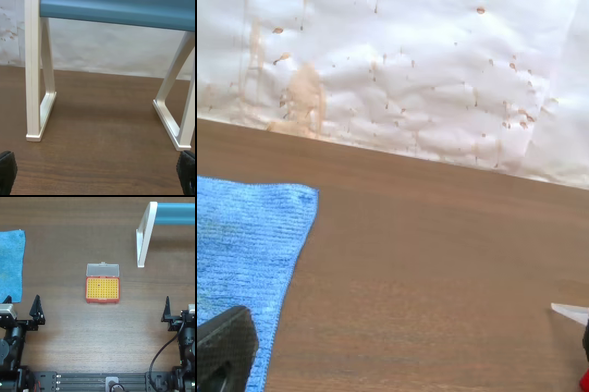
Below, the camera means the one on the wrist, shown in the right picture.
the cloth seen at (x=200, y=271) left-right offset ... 195mm to the left
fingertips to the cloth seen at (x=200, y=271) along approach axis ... 162mm
